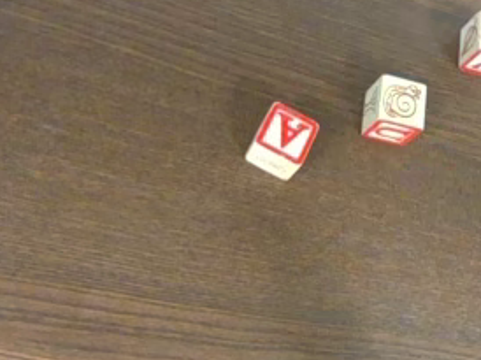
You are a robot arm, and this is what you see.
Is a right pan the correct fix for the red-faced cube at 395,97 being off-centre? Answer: yes
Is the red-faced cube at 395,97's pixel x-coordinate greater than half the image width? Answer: yes
